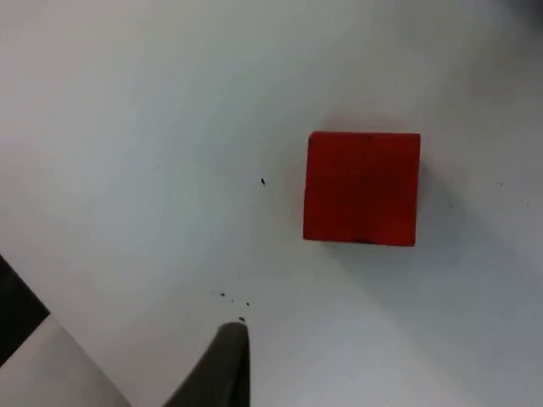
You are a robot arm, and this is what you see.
Prompt: For my lab report, what is the width of the red cube? Give it in inches.
Response: Roughly 1.8 inches.

Prompt: Checking: how far is the red cube from my camera right now? Give it in inches.
Response: Approximately 8.6 inches.

